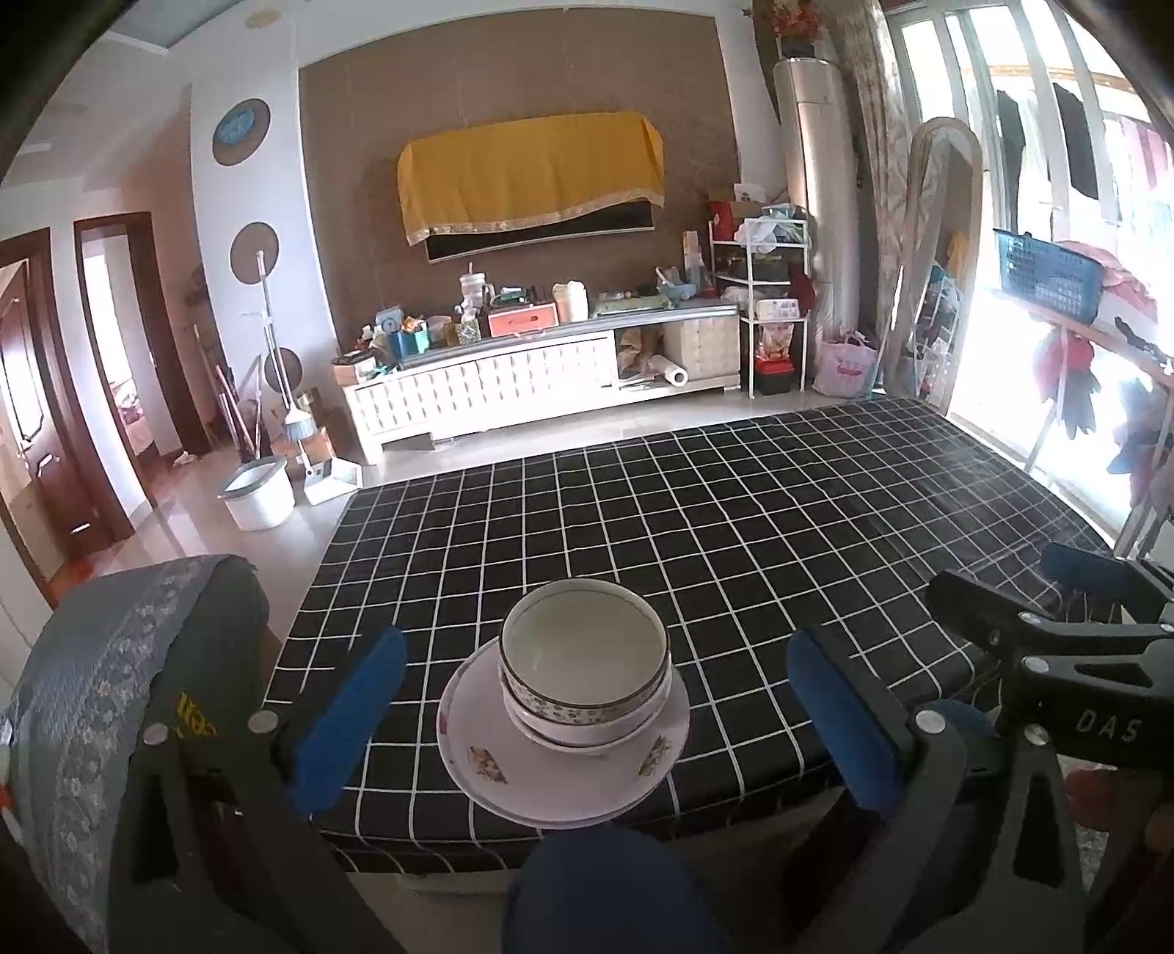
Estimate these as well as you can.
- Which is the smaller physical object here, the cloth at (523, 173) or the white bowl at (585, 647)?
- The white bowl.
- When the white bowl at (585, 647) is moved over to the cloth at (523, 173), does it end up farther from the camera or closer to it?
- Farther.
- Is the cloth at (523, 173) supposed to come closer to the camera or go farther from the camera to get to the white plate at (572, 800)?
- Closer.
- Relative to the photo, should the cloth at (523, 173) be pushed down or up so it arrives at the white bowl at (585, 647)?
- Down.
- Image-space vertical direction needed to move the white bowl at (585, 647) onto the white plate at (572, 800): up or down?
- Down.
